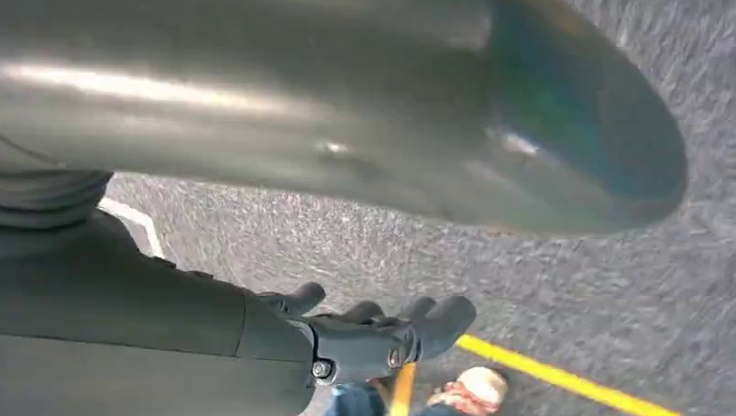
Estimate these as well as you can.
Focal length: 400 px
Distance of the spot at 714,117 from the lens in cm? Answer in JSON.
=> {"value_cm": 50}
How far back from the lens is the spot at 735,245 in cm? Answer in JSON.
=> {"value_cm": 55}
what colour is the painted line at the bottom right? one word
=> Yellow
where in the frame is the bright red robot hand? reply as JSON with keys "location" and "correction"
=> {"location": "lower part of the frame, left of centre", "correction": "the robot hand is dark grey, not bright red"}
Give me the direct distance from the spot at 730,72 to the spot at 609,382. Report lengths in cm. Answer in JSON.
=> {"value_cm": 56}
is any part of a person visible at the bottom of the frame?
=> Yes, at the bottom edge
